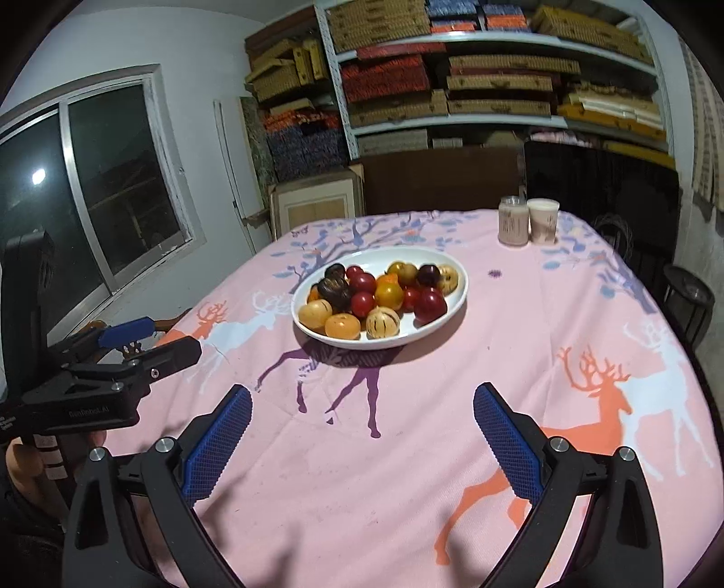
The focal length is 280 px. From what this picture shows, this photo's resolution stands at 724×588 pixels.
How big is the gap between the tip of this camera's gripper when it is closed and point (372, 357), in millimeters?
195

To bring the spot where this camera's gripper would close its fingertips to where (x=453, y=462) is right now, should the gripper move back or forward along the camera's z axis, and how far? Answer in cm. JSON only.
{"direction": "forward", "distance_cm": 6.7}

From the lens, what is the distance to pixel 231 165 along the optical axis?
1382 millimetres

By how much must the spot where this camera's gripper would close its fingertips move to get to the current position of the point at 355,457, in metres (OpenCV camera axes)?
(-0.008, 0.097, 0.095)

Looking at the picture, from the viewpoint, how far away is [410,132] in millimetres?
1247

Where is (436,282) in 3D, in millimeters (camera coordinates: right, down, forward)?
(95, -35, 357)

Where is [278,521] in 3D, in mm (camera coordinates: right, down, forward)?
(-71, 177, 174)

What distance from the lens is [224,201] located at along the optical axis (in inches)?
55.34

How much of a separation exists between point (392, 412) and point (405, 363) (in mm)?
66

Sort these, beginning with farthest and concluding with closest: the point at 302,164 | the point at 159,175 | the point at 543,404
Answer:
the point at 302,164 → the point at 159,175 → the point at 543,404

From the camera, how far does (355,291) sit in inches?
14.67

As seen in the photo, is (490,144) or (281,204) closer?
(490,144)

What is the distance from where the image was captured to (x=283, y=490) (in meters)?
0.201

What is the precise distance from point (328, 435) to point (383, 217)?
644mm

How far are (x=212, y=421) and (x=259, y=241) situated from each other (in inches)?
71.44

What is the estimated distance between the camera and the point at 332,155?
1495 millimetres

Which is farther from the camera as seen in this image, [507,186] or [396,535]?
[507,186]

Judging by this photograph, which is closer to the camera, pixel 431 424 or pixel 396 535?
pixel 396 535

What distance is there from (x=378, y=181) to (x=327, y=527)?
59.30 inches

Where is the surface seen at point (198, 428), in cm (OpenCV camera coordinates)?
(-5.6, 4.0, 7.6)

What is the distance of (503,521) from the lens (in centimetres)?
14.2

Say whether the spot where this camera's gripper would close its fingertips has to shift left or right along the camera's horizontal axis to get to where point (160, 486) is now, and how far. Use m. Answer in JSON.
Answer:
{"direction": "left", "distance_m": 0.055}

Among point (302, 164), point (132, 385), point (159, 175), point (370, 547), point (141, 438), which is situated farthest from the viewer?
point (302, 164)

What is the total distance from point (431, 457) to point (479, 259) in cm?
38.0

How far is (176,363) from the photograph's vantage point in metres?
0.135

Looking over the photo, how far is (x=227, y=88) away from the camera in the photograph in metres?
1.178

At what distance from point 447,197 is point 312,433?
4.441ft
